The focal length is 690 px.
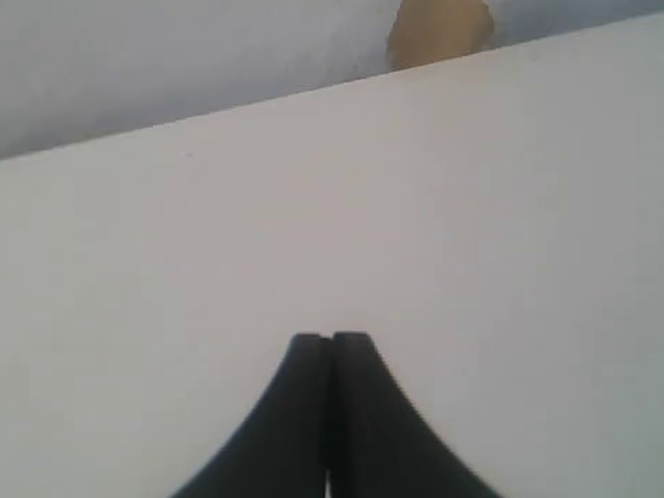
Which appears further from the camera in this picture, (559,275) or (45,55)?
(45,55)

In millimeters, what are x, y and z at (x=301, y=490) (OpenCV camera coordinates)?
(-3, 24, 73)

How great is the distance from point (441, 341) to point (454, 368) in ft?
0.06

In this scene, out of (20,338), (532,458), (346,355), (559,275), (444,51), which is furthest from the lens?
(444,51)

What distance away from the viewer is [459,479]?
0.08m

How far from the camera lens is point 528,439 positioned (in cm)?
30.3

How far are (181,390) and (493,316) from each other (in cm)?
17.1

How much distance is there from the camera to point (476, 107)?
0.57m

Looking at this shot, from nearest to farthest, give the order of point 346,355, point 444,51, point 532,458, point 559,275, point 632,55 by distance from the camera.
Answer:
point 346,355, point 532,458, point 559,275, point 632,55, point 444,51

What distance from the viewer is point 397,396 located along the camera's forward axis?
96mm

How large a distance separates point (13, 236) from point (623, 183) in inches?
18.64

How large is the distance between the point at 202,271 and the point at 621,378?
0.27 metres

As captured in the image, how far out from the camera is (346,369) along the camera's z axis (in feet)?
0.34

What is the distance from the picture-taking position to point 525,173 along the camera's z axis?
472mm

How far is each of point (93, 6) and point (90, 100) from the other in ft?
0.35

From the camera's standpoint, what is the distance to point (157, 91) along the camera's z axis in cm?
72.9

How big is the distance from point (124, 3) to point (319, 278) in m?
0.41

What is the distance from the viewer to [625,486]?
0.28 meters

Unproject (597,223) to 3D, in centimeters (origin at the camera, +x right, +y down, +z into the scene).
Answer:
(15.5, -1.5, 40.9)

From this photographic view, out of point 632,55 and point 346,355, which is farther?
point 632,55

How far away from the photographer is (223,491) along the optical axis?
0.07 m

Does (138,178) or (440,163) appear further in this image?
(138,178)

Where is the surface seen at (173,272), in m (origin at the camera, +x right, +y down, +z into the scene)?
(-0.109, 0.016, 0.476)
